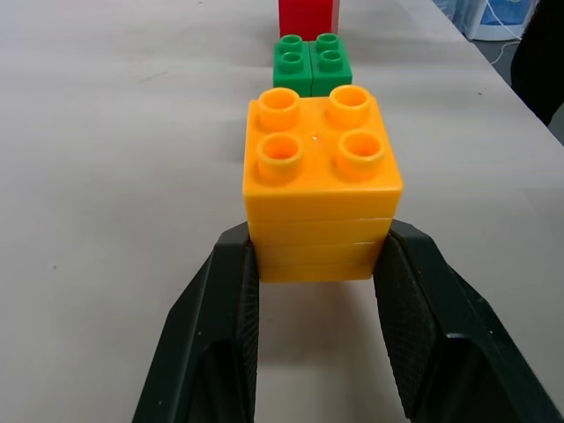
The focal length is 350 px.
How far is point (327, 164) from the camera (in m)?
0.08
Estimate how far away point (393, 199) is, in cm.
7.3
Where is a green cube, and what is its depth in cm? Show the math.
Pixel: (331, 70)
Edges: (312, 65), (349, 63)
Size in the image = sqrt((349 - 312)**2 + (65 - 63)**2) = 37 px
Real size ~ 1.6 cm
Depth = focal length * real size / size in the image = 350 * 1.6 / 37 = 15.1 cm
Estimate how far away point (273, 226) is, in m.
0.08
